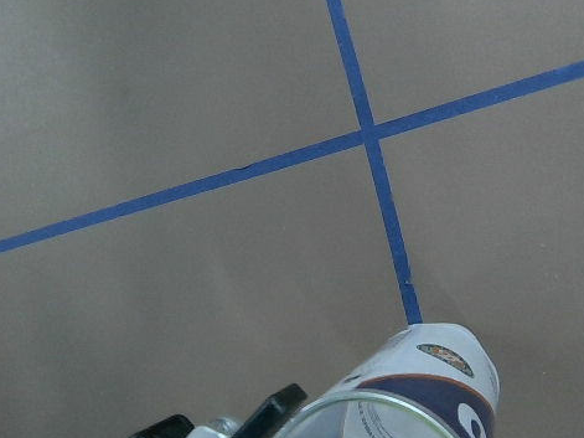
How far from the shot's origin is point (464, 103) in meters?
0.367

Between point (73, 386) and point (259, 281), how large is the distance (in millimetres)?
186

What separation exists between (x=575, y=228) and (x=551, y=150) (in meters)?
0.051

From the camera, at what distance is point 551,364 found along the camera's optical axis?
1.140 ft

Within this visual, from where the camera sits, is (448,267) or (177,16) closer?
(448,267)

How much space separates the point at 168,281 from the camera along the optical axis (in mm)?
439

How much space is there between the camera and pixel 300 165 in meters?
0.404

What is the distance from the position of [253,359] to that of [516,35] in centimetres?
28.2

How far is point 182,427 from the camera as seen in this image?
25.8cm

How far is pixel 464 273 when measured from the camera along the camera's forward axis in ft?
1.201

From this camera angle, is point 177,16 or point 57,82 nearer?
point 177,16

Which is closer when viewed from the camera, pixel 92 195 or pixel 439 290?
pixel 439 290

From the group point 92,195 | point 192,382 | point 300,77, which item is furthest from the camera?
point 92,195

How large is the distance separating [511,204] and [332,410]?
0.201 m

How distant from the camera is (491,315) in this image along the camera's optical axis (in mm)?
360

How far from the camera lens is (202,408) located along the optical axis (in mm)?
430

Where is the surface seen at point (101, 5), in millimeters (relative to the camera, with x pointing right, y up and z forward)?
(-148, 165, 459)

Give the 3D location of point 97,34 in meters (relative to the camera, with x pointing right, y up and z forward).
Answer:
(-0.151, 0.144, 0.461)

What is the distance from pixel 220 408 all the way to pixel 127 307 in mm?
108

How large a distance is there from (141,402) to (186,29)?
11.26 inches

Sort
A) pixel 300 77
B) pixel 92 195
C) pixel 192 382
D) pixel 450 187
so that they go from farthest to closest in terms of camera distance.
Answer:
pixel 92 195 → pixel 192 382 → pixel 300 77 → pixel 450 187

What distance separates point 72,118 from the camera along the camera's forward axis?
0.468 metres

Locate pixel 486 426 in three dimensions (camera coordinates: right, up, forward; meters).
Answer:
(0.082, -0.088, 0.235)
